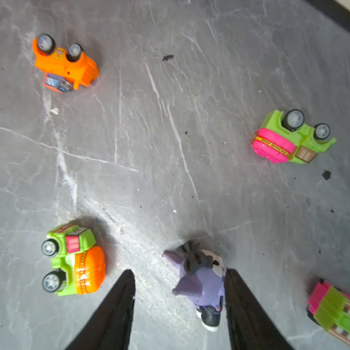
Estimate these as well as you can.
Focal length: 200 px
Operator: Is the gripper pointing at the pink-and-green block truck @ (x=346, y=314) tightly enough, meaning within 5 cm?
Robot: no
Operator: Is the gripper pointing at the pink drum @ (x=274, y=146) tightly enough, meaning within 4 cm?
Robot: no
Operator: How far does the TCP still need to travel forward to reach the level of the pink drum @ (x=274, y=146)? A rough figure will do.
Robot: 0.08 m
